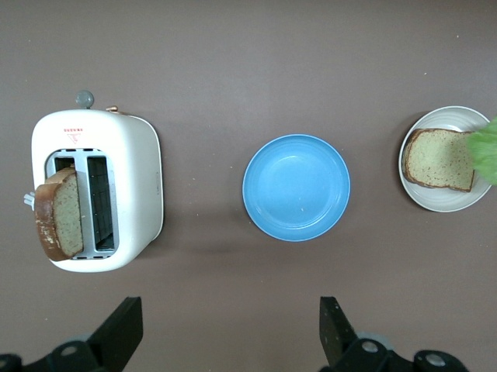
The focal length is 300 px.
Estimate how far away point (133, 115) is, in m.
0.540
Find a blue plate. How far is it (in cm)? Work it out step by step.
Pixel: (296, 187)
Edges: (257, 226), (334, 149)
Size in pixels = sqrt((334 - 257)**2 + (226 - 149)**2) = 109 px
Real size ~ 19.9 cm
Depth = focal length * real size / size in pixels = 300 * 19.9 / 109 = 54.8 cm
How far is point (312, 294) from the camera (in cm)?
60.7
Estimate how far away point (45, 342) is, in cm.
59.4
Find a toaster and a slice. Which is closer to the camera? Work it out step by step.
Toaster: at (111, 146), depth ~ 39.0 cm
Slice: at (57, 213), depth ~ 34.8 cm
Depths: 34.8 < 39.0
Closer to the camera: slice
